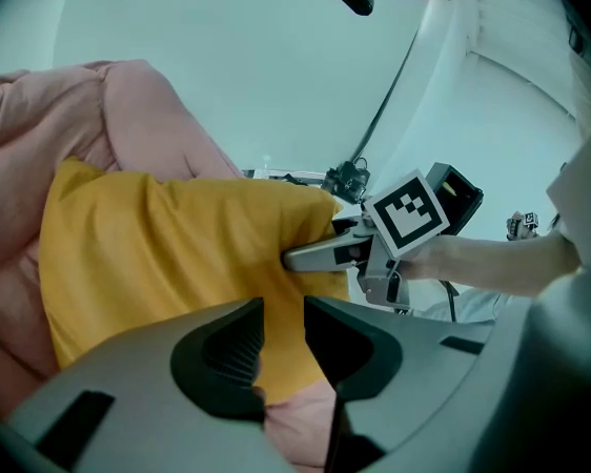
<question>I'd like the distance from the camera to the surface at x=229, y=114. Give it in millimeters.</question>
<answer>About 457 mm.</answer>
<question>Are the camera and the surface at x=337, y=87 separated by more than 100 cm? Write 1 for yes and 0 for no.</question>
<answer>0</answer>
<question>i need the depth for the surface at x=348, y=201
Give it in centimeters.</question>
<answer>The depth is 114.4 cm.</answer>
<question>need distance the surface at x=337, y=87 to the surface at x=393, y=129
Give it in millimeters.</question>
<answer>roughly 601 mm</answer>
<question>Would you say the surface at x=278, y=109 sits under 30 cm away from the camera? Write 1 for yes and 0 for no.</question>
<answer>0</answer>
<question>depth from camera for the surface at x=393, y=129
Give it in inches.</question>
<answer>Around 36.0 in.</answer>
